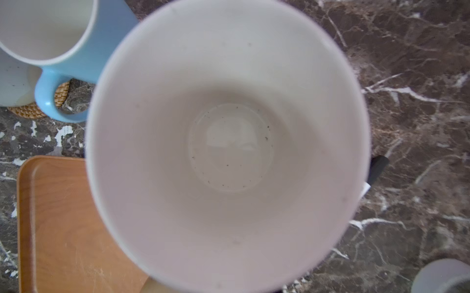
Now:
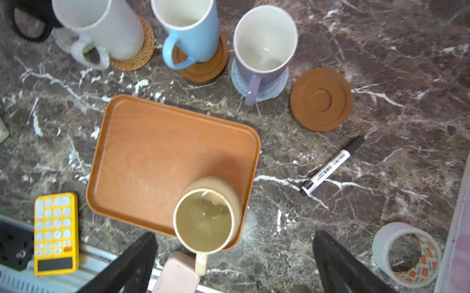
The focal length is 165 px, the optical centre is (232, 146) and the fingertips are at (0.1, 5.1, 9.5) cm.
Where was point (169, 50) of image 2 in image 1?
[47, 100]
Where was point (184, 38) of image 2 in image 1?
[71, 70]
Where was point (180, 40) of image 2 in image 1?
[66, 75]
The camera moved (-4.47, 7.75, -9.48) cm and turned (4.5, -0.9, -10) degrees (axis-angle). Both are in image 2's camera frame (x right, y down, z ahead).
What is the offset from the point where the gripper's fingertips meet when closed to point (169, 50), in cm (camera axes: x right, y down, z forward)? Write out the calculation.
In image 1: (47, 100)
Lens distortion: small
Corrected for the turn = (47, 100) rotated by (-4.5, 0.9, 10) degrees = (66, 85)
Shift in x = 66 - 169 = -103 px
Pixels from centre = 66 - 232 = -166 px
Depth = (focal length * move right - pixels from centre * move ahead) / shift = (165 * (-4.47) - (-166) * (-9.48)) / (-103) = (-737.55 - 1573.68) / (-103) = -2311.23 / (-103) = 22.4 cm
Right of the camera ≈ -8.7 cm
Down from the camera ≈ -12.2 cm
From the fingertips = (right, down, depth) - fingertips = (-8.7, -12.2, 22.4) - (0.1, 5.1, 9.5) = (-8.8, -17.3, 12.9) cm
Between the fingers? no
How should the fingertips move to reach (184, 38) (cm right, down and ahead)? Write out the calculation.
In image 1: (71, 70)
Lens distortion: small
Corrected for the turn = (71, 70) rotated by (-4.5, 0.9, 10) degrees = (96, 61)
Shift in x = 96 - 184 = -88 px
Pixels from centre = 96 - 232 = -136 px
Depth = (focal length * move right - pixels from centre * move ahead) / shift = (165 * (-4.47) - (-136) * (-9.48)) / (-88) = (-737.55 - 1289.28) / (-88) = -2026.83 / (-88) = 23.0 cm
Right of the camera ≈ -6.8 cm
Down from the camera ≈ -14.2 cm
From the fingertips = (right, down, depth) - fingertips = (-6.8, -14.2, 23.0) - (0.1, 5.1, 9.5) = (-6.9, -19.3, 13.5) cm
Between the fingers? no
